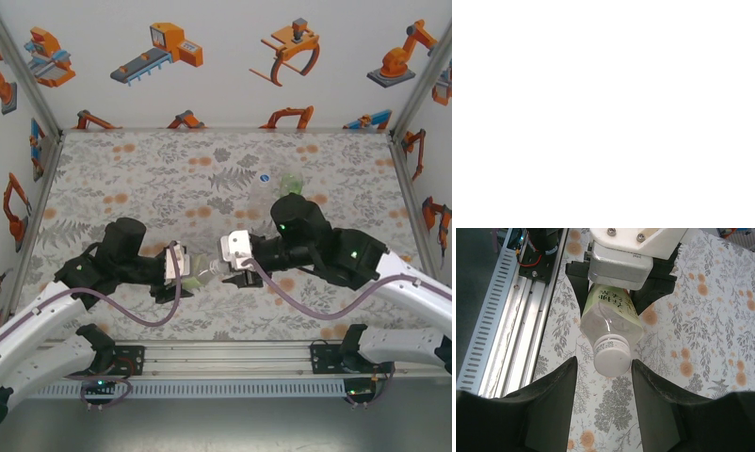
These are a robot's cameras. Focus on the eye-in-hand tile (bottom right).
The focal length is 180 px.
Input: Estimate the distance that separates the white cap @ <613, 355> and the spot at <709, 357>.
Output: About 48.6 centimetres, straight-line.
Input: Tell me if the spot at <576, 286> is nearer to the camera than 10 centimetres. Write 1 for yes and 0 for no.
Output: 0
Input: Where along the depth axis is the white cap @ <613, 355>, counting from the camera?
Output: It's roughly 13.9 centimetres from the lens.
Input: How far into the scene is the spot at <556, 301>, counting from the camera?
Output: It's roughly 43.3 centimetres from the lens.
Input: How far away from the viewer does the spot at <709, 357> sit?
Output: Around 52.6 centimetres.
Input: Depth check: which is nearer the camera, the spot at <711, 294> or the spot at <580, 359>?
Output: Going with the spot at <580, 359>.
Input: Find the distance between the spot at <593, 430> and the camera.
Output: About 39.9 centimetres.
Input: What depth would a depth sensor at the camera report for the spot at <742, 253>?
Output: Estimated at 66.6 centimetres.
